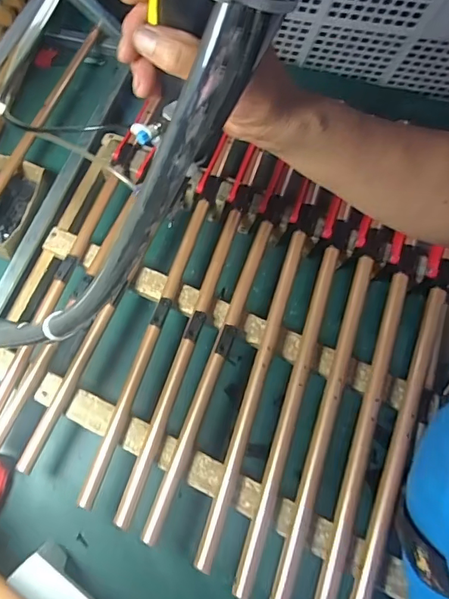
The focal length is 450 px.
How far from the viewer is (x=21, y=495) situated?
50.5 cm

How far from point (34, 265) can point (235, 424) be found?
1.008ft

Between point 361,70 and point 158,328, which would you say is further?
point 361,70

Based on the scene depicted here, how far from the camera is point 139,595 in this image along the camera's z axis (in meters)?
0.51

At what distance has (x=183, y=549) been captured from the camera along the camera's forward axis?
1.759ft

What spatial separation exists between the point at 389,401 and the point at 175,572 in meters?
0.29

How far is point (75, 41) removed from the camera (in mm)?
682

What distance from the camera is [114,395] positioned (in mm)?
559

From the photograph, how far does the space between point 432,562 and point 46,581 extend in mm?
311

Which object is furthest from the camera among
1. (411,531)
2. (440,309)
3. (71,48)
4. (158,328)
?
(71,48)

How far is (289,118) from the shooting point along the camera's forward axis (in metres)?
0.30

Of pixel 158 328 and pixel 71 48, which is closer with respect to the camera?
pixel 158 328

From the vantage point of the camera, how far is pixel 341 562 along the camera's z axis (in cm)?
50.9

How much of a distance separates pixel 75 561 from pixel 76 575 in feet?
0.04

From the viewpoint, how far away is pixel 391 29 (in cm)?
80.2

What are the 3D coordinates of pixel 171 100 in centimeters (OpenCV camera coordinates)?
(-3.9, -13.7, 29.0)

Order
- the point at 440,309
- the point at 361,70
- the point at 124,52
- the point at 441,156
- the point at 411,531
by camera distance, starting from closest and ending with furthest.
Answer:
1. the point at 124,52
2. the point at 441,156
3. the point at 411,531
4. the point at 440,309
5. the point at 361,70

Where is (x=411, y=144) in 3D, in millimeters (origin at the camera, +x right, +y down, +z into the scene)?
(121, -114, 348)

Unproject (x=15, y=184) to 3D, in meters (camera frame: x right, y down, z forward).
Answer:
(-0.304, -0.165, 0.573)

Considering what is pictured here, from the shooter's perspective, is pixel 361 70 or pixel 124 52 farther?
pixel 361 70

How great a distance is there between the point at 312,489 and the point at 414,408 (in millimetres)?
140

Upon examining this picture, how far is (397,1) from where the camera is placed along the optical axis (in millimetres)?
752

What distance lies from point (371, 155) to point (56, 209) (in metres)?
0.38
